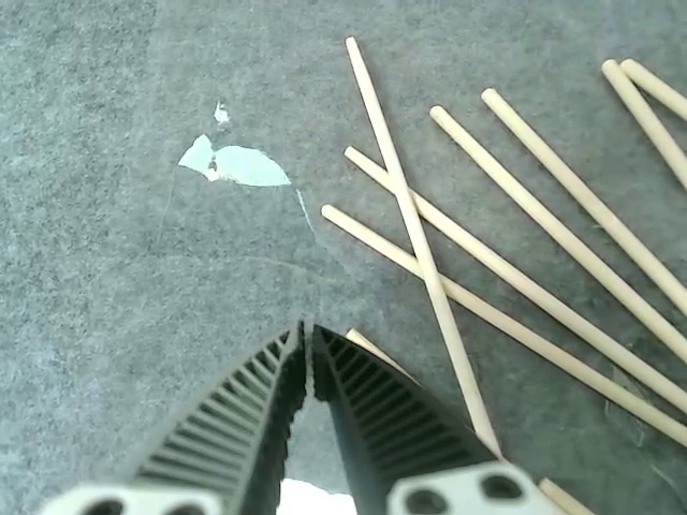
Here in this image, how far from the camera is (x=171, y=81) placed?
0.705ft

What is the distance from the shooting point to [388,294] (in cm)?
17.4

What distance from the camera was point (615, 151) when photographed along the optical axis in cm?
17.0

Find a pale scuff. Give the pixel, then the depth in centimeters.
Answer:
[231, 161], 20.0 centimeters

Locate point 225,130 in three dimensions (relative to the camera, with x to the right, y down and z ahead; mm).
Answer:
(-48, -54, 203)

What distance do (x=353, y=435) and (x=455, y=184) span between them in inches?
4.50

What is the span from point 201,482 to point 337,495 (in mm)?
95

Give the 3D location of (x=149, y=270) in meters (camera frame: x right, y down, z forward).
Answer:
(-0.077, 0.005, 0.196)

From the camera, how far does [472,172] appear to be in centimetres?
17.8

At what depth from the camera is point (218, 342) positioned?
183 millimetres

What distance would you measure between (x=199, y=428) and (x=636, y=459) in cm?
13.3

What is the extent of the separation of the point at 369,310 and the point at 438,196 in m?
0.049

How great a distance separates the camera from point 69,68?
22.8 cm

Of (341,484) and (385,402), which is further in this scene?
(341,484)

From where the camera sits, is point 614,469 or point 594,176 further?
point 594,176

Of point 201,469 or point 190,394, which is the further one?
point 190,394

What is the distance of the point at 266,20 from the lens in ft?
0.695

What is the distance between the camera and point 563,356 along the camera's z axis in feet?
0.511
